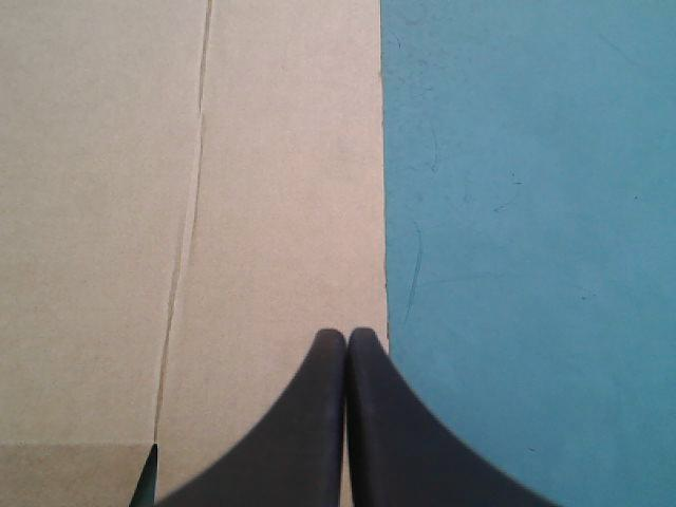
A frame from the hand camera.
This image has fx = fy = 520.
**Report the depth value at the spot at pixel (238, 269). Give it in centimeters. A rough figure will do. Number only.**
25

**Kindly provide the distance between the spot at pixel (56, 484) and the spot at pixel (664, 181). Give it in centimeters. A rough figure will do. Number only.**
31

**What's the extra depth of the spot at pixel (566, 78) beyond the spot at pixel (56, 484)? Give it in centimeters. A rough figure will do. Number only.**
7

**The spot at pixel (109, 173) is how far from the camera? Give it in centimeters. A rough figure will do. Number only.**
27

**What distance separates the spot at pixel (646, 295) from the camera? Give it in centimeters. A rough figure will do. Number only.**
24

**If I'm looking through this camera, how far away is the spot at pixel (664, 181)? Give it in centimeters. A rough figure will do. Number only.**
27

